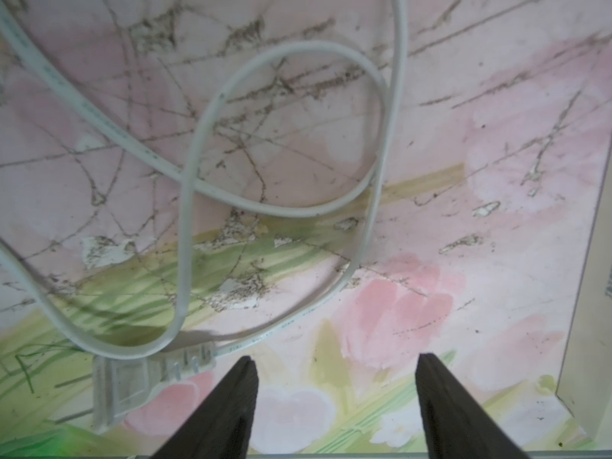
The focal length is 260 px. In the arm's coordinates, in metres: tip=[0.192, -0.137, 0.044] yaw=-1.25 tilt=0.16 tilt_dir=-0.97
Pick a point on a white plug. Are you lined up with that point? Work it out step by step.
White plug: at (126, 381)
Spot straight below the gripper: (326, 303)
Error right in the image ≈ -0.086 m
Error up in the image ≈ -0.015 m
Image right, in the arm's axes = (cos(yaw), sin(yaw)) = (cos(-1.25), sin(-1.25)) = (0.315, -0.949)
Image up, in the arm's axes = (-sin(yaw), cos(yaw)) = (0.949, 0.315)
Move = error right × image right + error up × image up = -0.086 × (0.315, -0.949) + (-0.015) × (0.949, 0.315) = (-0.041, 0.077) m
New position = tip + move = (0.192, -0.137) + (-0.041, 0.077) = (0.151, -0.060) m
Length of the move = √((-0.041)² + 0.077²) = 0.087 m
Lined up (within 0.02 m)? 0.087 ≥ 0.02, so no
